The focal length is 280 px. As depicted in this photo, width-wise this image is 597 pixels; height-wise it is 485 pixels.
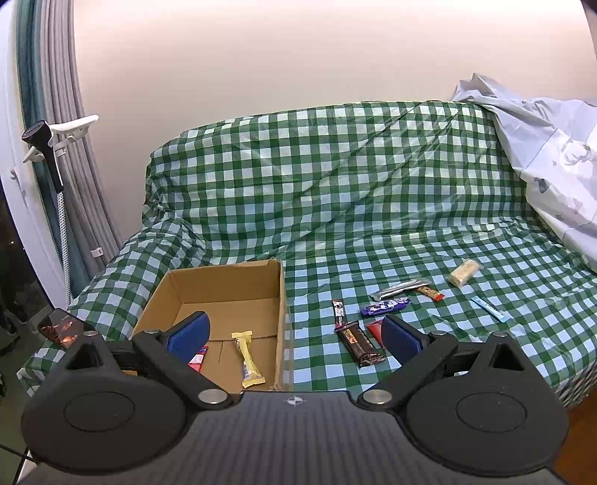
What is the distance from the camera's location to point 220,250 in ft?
2.945

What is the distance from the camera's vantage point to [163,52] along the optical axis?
0.772 metres

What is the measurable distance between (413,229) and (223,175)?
627mm

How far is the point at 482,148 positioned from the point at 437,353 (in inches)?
40.30

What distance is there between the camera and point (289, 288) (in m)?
0.733

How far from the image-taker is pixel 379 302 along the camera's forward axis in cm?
63.0

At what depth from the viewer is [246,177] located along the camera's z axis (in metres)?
0.838

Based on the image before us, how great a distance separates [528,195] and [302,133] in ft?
2.761

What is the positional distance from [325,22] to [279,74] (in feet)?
0.893

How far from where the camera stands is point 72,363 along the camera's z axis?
0.062 metres

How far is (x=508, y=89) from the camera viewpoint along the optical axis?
76.1 centimetres

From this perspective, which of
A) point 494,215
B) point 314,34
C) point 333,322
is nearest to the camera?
point 333,322

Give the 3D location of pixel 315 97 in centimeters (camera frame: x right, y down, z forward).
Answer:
(6.9, -53.6, 87.7)

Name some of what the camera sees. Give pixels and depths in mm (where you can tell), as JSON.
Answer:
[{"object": "pale blue sheet", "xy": [552, 157]}, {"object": "blue stick", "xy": [490, 309], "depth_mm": 520}, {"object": "dark brown bar", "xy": [359, 343], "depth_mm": 518}, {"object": "purple bar", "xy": [385, 306], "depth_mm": 590}, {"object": "beige bar", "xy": [463, 273], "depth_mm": 620}, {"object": "yellow bar", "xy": [249, 358], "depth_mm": 467}]

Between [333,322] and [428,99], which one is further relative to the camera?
[428,99]

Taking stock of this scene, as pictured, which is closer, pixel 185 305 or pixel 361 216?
pixel 185 305

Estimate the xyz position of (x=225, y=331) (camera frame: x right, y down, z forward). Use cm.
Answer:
(-15.4, 17.7, 57.9)

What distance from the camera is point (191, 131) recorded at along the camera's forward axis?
83.1 cm
